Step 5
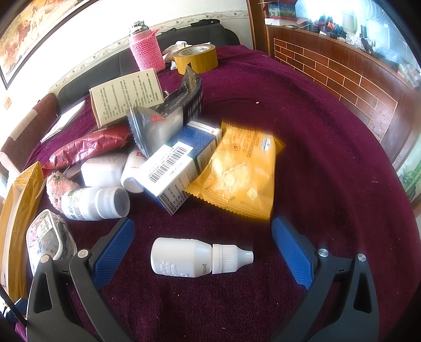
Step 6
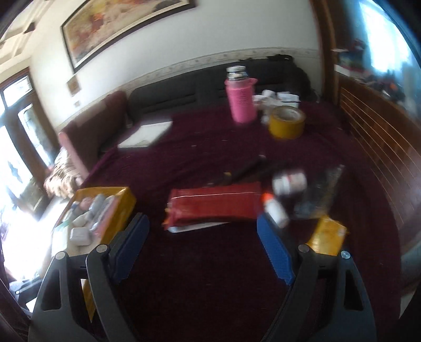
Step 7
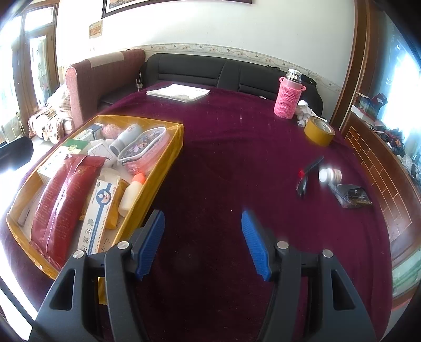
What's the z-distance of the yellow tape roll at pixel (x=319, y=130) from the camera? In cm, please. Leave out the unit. 38.9
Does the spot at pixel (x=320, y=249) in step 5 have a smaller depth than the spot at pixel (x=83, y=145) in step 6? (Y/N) Y
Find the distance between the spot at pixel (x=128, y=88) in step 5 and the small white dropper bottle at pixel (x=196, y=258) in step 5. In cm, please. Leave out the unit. 16.0
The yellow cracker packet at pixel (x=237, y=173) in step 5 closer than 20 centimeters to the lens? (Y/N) Y
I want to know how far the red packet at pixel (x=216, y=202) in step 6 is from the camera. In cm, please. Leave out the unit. 25.3
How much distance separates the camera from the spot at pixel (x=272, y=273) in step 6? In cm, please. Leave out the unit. 17.6
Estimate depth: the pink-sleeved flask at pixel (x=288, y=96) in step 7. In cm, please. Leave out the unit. 44.0
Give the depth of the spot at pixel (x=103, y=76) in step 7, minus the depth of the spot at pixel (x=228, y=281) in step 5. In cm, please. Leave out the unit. 92.0
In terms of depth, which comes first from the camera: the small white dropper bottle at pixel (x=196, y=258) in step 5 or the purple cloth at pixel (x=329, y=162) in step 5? small white dropper bottle
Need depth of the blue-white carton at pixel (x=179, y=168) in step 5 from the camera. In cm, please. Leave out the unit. 11.5
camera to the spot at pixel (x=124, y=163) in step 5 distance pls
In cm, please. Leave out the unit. 14.3
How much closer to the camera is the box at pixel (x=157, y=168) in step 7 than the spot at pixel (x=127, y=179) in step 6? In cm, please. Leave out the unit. 20.9
